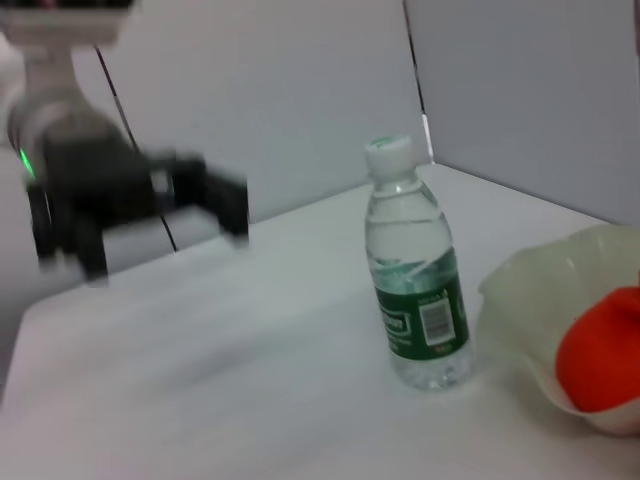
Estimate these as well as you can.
Question: Please work out how wide the bottle is. Roughly is fine.
Answer: 57 millimeters.

Question: Actual length of the bottle, please. Roughly is fine.
Answer: 181 millimeters.

